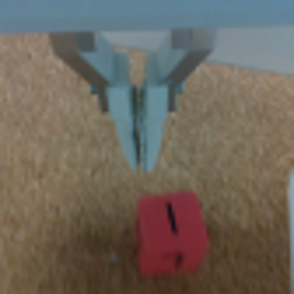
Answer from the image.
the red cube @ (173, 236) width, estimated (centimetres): 3.6
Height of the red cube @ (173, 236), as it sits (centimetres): 3.7
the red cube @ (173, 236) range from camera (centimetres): 19.6
